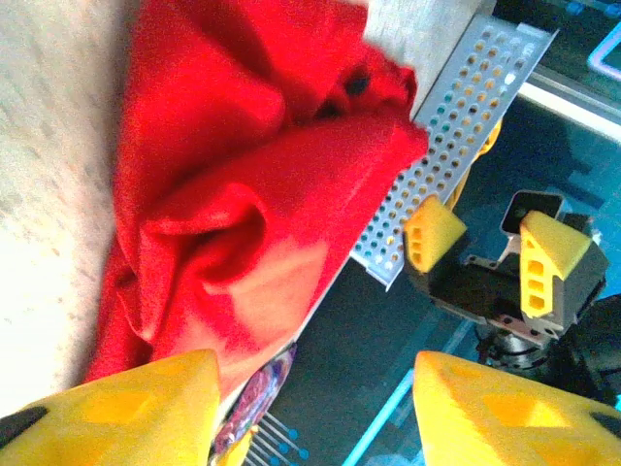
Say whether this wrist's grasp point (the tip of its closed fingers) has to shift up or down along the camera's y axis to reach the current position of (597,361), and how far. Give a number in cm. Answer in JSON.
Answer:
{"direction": "down", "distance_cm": 7.1}

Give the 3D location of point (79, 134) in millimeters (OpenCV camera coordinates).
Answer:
(-58, -24, 93)

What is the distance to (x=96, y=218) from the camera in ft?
0.374

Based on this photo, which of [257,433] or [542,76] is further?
[257,433]

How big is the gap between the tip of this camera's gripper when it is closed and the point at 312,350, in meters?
0.687

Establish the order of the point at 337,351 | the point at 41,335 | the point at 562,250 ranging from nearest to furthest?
the point at 41,335
the point at 562,250
the point at 337,351

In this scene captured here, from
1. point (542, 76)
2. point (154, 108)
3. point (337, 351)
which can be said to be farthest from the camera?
point (337, 351)

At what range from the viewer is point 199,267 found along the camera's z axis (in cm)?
12.2

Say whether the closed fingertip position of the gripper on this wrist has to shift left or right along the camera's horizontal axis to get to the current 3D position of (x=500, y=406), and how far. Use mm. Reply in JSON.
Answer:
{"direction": "right", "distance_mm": 34}

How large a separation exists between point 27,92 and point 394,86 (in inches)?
7.94

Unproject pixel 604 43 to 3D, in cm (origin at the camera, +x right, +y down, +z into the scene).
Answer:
(38.9, -25.1, 49.6)

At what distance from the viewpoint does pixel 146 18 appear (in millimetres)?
85

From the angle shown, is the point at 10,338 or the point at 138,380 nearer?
the point at 138,380

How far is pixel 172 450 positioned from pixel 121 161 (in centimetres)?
7.3

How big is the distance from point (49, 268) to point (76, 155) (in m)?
0.037

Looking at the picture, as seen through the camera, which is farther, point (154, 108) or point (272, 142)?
point (272, 142)

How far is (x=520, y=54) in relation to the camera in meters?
0.388

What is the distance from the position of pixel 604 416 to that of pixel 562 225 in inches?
7.78

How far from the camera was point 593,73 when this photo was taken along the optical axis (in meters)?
0.559

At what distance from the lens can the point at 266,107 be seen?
115 mm

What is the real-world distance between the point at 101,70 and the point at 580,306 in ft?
0.904

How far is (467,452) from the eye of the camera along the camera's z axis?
0.206 ft

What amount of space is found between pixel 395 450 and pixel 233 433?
0.358 meters

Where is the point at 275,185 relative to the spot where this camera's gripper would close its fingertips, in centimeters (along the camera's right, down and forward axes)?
(-1.3, -4.9, 2.8)

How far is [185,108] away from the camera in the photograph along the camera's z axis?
100 mm

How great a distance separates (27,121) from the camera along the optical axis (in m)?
0.081

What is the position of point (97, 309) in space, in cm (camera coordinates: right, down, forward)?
(-7.9, 2.8, 13.9)
